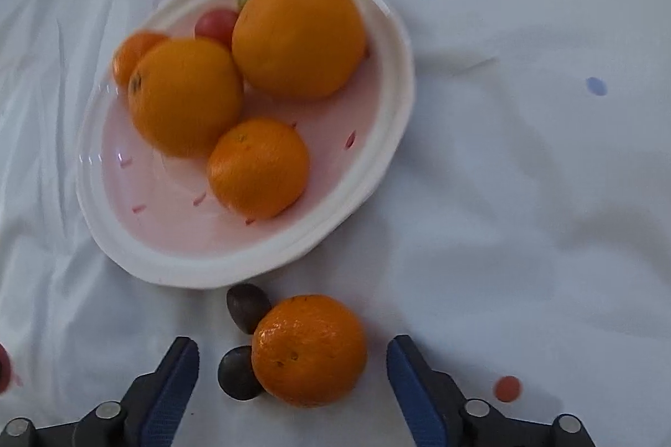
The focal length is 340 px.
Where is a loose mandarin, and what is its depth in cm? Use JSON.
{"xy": [310, 350], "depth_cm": 11.3}
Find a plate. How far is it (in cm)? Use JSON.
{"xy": [251, 263], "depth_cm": 13.4}
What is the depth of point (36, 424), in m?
0.185
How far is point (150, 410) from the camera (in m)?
0.078
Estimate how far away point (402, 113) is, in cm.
11.9
